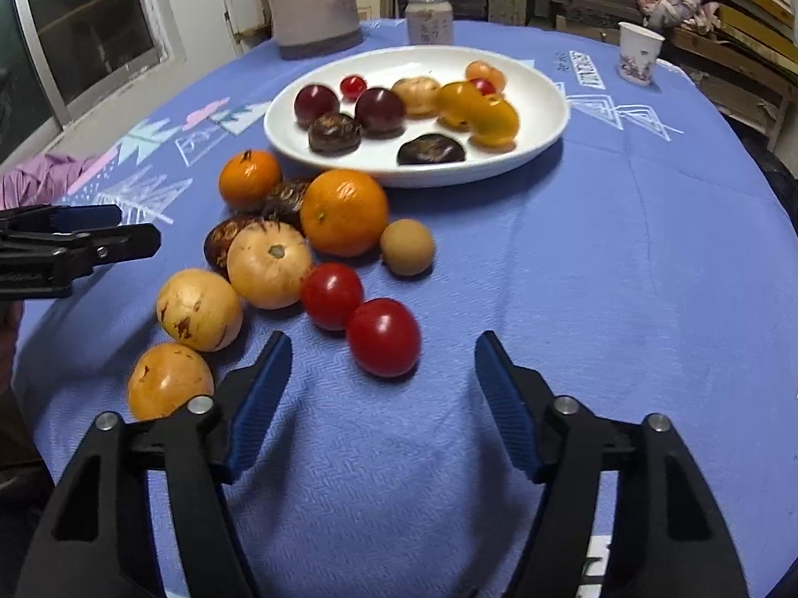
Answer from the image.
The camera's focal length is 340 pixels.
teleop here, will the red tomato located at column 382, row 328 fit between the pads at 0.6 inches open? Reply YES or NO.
NO
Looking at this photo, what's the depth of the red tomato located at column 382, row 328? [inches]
That's 5.1 inches.
